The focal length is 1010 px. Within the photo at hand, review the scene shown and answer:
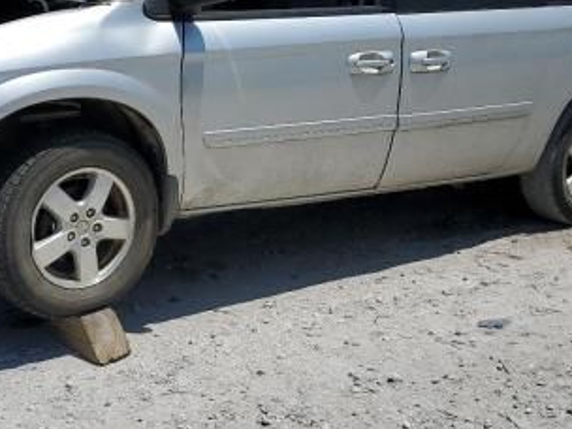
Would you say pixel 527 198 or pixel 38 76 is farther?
pixel 527 198

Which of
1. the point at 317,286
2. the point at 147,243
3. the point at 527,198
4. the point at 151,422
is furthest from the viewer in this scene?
the point at 527,198

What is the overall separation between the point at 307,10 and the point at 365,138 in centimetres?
67

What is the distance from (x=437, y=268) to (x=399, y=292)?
0.47 metres

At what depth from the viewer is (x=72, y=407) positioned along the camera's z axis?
142 inches

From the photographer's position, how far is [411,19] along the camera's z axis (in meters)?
4.91

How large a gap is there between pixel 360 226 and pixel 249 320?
164 cm

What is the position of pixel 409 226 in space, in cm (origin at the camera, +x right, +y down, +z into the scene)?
(71, 7, 603)

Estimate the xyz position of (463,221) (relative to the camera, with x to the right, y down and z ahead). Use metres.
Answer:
(1.05, 0.04, 6.19)

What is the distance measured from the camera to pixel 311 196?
4818mm

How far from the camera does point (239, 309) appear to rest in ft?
15.2

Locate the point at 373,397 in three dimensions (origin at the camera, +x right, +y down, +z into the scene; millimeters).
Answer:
(316, 673, 3807)

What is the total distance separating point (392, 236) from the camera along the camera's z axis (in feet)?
19.2

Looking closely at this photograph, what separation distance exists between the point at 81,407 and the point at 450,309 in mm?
1870

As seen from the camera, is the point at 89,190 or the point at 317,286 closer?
the point at 89,190

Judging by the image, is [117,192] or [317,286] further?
[317,286]

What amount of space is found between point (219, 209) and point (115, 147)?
0.70 meters

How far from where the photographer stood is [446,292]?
4.97m

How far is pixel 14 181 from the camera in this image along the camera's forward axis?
12.4 ft

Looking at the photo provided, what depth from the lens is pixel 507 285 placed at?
5.09 m

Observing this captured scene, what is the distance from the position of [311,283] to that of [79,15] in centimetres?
182

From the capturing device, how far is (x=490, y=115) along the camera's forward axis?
532 centimetres

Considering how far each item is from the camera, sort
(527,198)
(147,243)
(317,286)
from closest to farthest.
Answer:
(147,243) → (317,286) → (527,198)
